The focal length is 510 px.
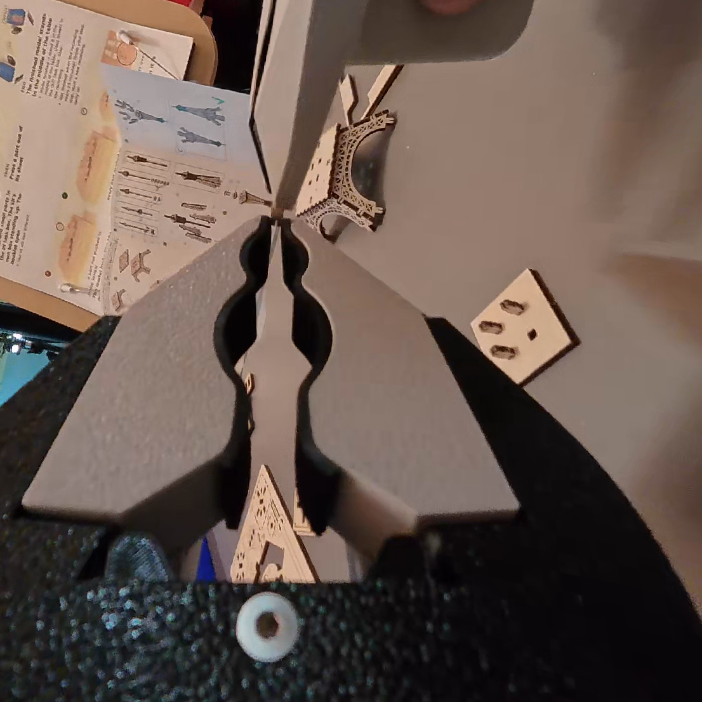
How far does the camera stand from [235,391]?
0.266 feet

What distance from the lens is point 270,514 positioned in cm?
35.0

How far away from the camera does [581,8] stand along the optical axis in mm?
183

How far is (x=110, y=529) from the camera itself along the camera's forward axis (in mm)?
63

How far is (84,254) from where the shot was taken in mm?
485

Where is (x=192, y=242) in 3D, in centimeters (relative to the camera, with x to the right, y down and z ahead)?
(-14.8, -10.1, 44.8)

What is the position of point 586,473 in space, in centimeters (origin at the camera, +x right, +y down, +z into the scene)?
(3.1, 1.6, 7.8)

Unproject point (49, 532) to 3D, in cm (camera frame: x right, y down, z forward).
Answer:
(-3.7, 2.2, 6.1)

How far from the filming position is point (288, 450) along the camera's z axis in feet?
1.132

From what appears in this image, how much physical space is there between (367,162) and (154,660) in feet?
0.985

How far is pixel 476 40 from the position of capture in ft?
0.389

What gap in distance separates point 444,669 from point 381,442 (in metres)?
0.029

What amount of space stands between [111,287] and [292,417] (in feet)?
0.827

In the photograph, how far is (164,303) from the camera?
95 millimetres

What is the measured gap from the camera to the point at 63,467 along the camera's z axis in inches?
2.64

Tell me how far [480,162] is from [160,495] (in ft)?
0.651
